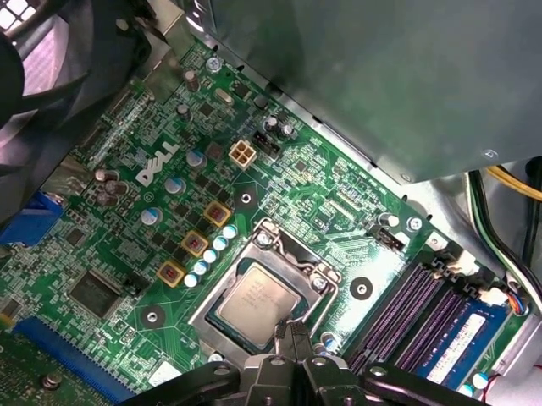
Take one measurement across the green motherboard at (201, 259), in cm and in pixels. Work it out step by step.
Physical size ≈ 15.9 cm
Endpoints: (113, 374), (306, 124)
Size in pixels = √((306 - 113)² + (374 - 124)²) = 316 px
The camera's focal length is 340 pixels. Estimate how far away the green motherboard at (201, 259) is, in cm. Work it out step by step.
Distance = focal length × physical size / size in pixels = 340 × 15.9 / 316 = 17.1 cm
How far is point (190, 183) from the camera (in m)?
0.170
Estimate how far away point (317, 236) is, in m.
0.173
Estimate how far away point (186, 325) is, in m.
0.167
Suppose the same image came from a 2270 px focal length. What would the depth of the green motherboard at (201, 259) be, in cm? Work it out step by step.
Distance = focal length × physical size / size in pixels = 2270 × 15.9 / 316 = 114.2 cm
